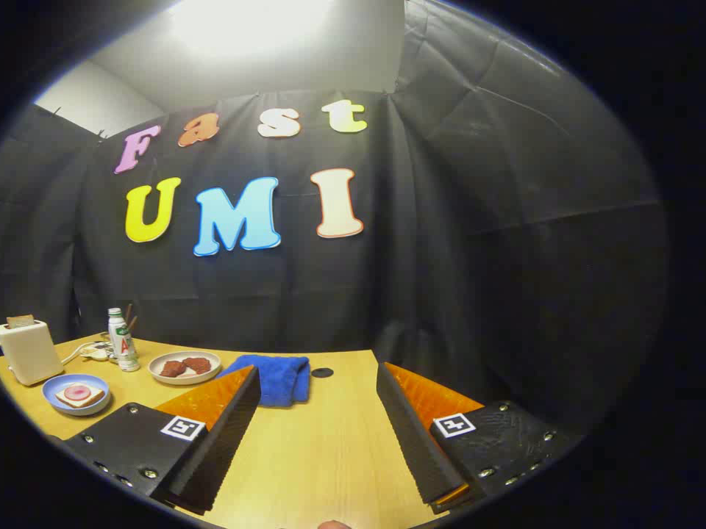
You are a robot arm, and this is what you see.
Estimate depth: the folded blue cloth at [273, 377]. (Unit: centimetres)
38.0 centimetres
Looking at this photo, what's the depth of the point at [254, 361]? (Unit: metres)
0.439 metres
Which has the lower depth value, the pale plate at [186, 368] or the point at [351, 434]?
the point at [351, 434]
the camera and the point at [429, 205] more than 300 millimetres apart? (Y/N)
Y
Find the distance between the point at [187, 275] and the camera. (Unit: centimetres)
72.1 centimetres
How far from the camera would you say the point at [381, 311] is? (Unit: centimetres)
82.9 centimetres
